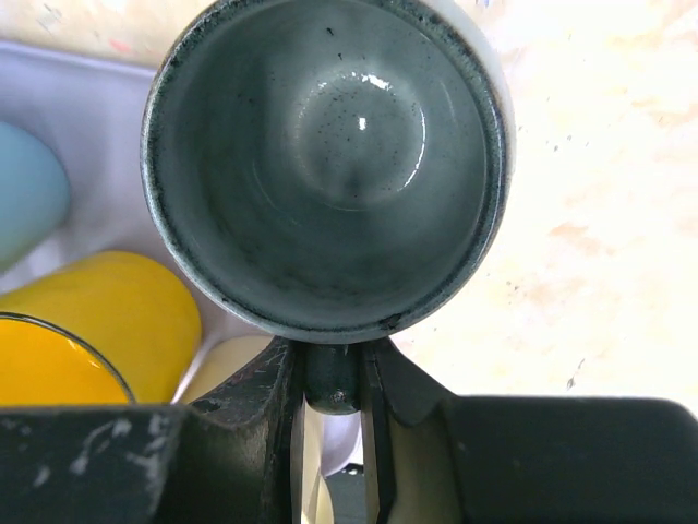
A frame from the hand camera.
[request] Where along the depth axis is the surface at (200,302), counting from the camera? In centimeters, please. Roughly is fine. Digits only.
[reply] 24
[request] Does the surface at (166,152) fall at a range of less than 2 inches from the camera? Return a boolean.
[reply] false
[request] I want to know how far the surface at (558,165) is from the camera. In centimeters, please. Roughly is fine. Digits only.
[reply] 22
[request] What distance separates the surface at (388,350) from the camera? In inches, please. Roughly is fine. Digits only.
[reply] 4
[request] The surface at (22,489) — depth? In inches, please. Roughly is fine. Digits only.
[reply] 1
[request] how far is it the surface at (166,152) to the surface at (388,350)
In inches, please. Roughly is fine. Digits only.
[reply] 3
